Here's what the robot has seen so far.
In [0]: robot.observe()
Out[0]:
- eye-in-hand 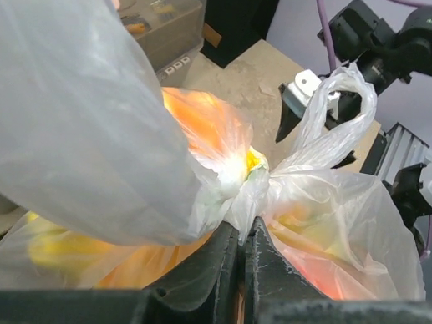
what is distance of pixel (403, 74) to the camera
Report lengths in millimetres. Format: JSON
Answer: {"result_mm": 427}
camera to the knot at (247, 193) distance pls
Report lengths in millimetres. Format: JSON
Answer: {"result_mm": 139}
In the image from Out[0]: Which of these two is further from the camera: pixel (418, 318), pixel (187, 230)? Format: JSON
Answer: {"result": "pixel (187, 230)"}
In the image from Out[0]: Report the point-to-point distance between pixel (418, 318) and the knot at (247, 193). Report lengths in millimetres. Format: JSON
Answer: {"result_mm": 110}
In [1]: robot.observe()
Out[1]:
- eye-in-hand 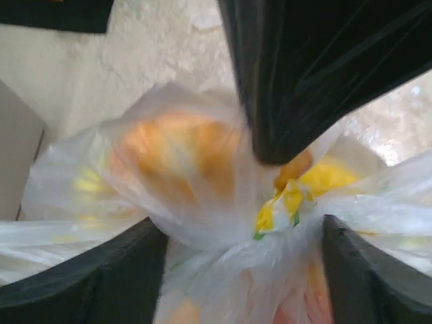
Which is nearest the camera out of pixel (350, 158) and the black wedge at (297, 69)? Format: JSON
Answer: {"result": "black wedge at (297, 69)"}
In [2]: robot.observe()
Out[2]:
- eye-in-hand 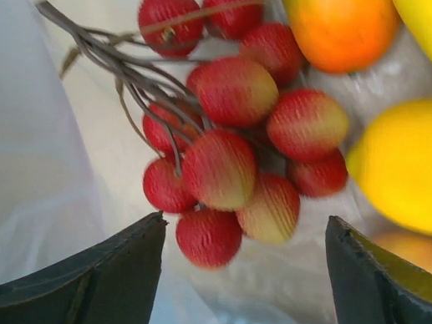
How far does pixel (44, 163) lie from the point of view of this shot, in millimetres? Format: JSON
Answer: {"result_mm": 349}
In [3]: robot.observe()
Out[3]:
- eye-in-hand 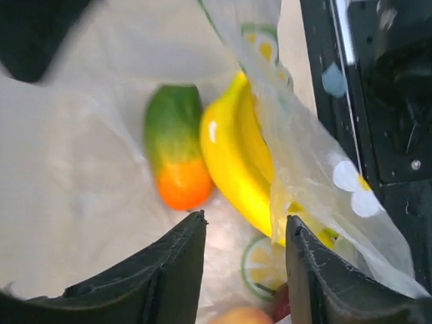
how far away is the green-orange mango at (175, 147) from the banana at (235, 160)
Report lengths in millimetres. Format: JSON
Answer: {"result_mm": 65}
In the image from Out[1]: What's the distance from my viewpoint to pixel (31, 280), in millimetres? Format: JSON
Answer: {"result_mm": 85}
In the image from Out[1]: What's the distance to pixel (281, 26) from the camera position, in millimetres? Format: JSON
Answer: {"result_mm": 73}
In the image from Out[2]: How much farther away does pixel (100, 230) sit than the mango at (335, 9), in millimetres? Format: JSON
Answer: {"result_mm": 180}
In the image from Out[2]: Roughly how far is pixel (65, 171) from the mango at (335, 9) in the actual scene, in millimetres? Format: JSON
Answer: {"result_mm": 274}
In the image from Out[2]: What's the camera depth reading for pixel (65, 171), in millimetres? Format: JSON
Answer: {"result_mm": 341}
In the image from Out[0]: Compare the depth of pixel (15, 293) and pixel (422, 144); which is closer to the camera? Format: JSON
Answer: {"result": "pixel (15, 293)"}
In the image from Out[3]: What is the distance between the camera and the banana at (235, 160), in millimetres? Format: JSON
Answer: {"result_mm": 283}
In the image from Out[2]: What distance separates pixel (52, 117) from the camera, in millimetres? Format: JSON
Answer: {"result_mm": 334}
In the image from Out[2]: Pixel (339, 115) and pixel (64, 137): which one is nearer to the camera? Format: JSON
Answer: {"result": "pixel (339, 115)"}
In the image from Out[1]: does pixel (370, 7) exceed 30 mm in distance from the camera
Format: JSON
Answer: {"result": true}
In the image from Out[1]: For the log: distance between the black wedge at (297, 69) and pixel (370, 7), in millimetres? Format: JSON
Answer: {"result_mm": 20}
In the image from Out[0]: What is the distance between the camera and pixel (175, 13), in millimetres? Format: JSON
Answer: {"result_mm": 542}
